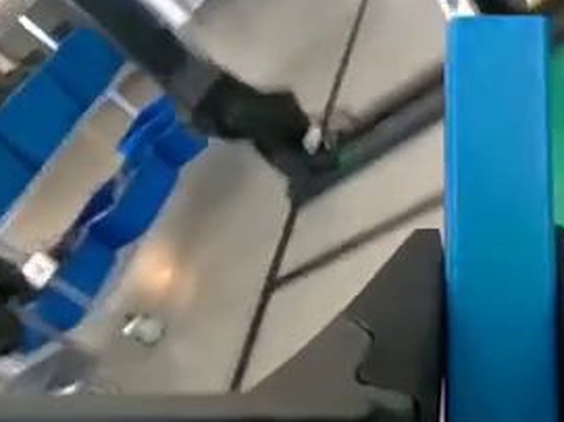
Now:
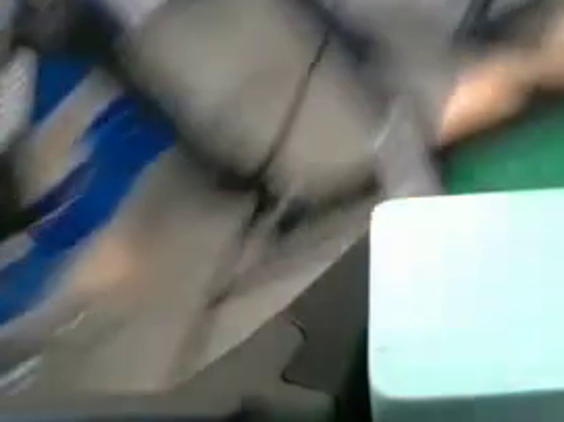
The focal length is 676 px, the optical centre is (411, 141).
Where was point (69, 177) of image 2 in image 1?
[113, 179]
